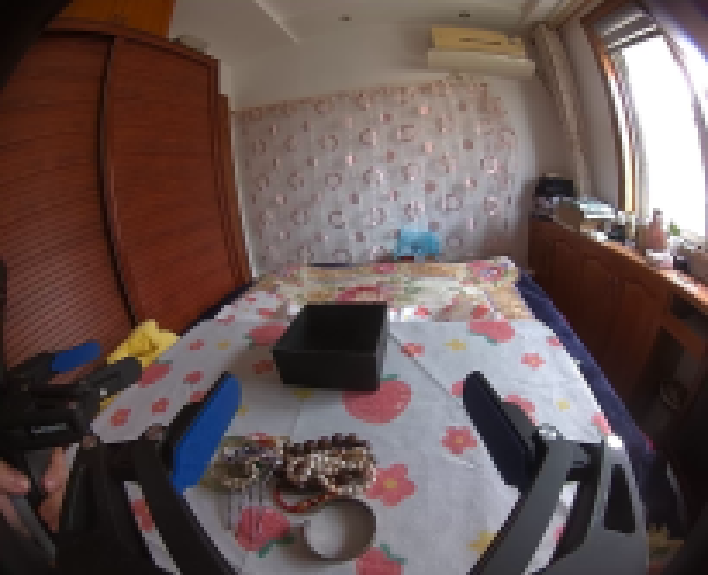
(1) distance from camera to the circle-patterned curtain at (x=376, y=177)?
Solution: 1.98 m
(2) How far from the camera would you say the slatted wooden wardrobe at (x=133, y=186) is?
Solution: 0.70 m
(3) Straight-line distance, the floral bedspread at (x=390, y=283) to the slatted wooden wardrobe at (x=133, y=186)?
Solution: 1.23 m
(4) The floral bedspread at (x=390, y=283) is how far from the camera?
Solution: 1.34 m
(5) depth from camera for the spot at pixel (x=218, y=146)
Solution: 1.15 m
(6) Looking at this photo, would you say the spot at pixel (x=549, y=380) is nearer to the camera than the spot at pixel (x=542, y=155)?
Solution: Yes
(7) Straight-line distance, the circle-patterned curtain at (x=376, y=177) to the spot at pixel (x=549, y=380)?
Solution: 2.01 m
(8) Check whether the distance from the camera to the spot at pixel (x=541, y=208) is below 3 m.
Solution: Yes
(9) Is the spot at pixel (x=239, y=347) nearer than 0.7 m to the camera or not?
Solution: Yes
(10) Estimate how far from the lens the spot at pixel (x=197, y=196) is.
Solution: 1.08 m
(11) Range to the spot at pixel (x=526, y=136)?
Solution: 1.58 m
